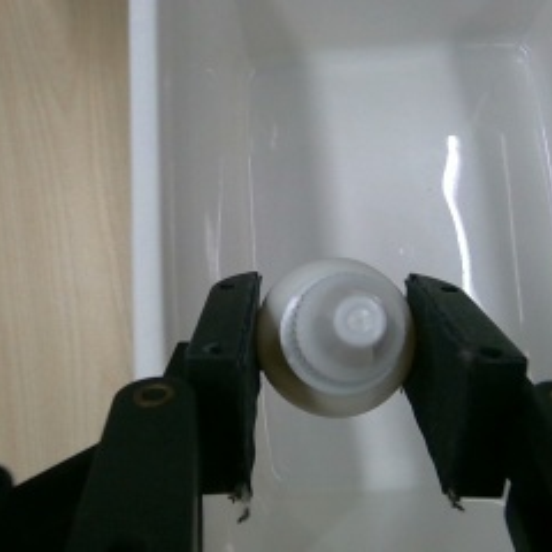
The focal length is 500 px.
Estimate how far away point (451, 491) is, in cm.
7.8
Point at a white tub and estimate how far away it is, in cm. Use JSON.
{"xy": [511, 146], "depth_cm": 25.2}
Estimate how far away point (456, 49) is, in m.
0.259
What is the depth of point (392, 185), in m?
0.252
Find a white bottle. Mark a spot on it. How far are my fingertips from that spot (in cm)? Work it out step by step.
Where the fingertips would meet: pixel (321, 305), depth ≈ 11.2 cm
White bottle: pixel (334, 341), depth ≈ 8.5 cm
Forward = object depth − fingertip depth = 8.5 − 11.2 = -2.7 cm
Right of the fingertips ≈ 0.0 cm
Down from the fingertips ≈ 0.5 cm
Total distance = √(forward² + right² + down²) = √((-2.7)² + 0.0² + 0.5²) = 2.7 cm
